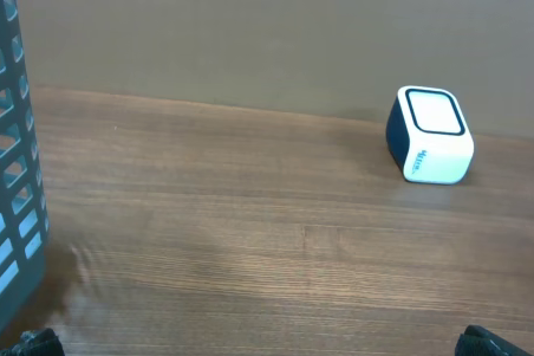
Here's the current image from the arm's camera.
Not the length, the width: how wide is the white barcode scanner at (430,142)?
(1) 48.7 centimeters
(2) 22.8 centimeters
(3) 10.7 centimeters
3
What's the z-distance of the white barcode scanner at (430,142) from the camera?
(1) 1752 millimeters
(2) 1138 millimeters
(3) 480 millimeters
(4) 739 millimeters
3
